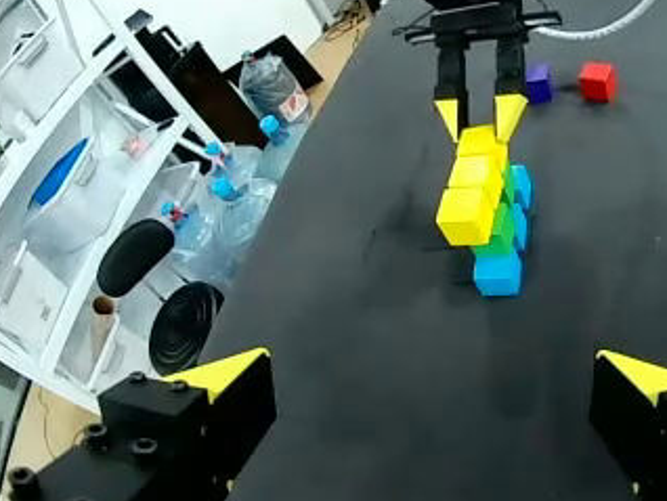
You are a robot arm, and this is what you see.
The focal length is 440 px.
Operator: how far is it pixel <491, 216> to pixel <540, 122>
Report lengths in m. Number only.
Robot: 0.188
Operator: Report the point-to-point distance between pixel <101, 124> and pixel <99, 325>. Report lengths in m. Number only.
Robot: 0.954
Operator: Is pixel <340, 143> less than 0.3 m away from where the picture was taken? (Y/N)
Robot: N.
